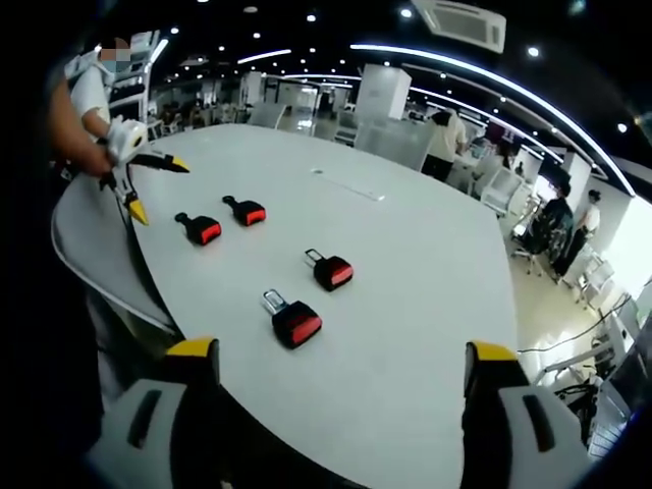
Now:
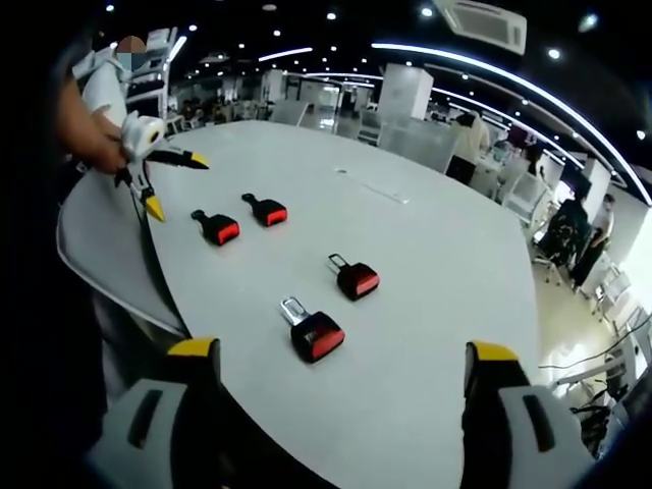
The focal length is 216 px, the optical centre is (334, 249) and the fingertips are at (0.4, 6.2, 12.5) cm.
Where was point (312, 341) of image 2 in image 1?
[292, 329]
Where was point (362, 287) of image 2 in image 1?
[337, 278]
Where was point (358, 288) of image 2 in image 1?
[333, 279]
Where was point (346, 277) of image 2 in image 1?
[322, 270]
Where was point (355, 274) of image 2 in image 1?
[330, 266]
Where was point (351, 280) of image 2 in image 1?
[327, 272]
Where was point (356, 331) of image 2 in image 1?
[333, 320]
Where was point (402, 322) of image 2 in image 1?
[378, 310]
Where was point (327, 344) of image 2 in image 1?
[306, 331]
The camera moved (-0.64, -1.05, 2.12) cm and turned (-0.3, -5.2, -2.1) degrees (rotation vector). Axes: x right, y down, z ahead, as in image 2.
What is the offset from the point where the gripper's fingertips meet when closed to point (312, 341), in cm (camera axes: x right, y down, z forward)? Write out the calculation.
Match in image 1: (292, 329)
Lens distortion: too large to triangulate
Depth by eye ≈ 21.7 cm
Right of the camera ≈ -2.4 cm
Down from the camera ≈ 10.1 cm
Offset = (right, down, depth) - fingertips = (-2.4, 10.1, 21.7) - (0.4, 6.2, 12.5) = (-2.8, 3.9, 9.2) cm
If I closed now, would that point be between the fingertips? no
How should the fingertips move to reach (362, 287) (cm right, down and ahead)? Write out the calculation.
Match in image 1: (337, 278)
Lens distortion: small
With the camera's turn undone = (337, 278) rotated by (0.3, 5.2, 2.1) degrees = (356, 277)
Shift in y = 277 - 287 = -10 px
Pixels from centre = 277 - 249 = 28 px
Depth = (focal length × move down - pixels from centre × move ahead) / shift = (216 × (-1.05) - 28 × 2.12) / (-10) = (-226.8 - 59.36) / (-10) = -286.16 / (-10) = 28.6 cm
Right of the camera ≈ 3.8 cm
Down from the camera ≈ 5.2 cm
Offset = (right, down, depth) - fingertips = (3.8, 5.2, 28.6) - (0.4, 6.2, 12.5) = (3.4, -1.0, 16.1) cm
If I closed now, would that point be between the fingertips? no
